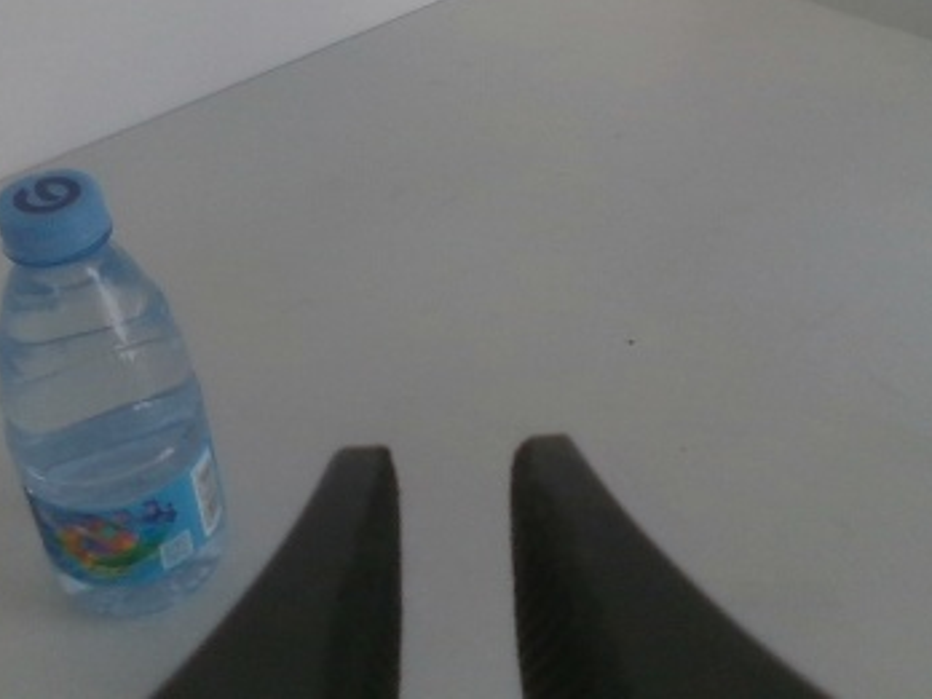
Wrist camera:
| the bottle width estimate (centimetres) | 6.2 |
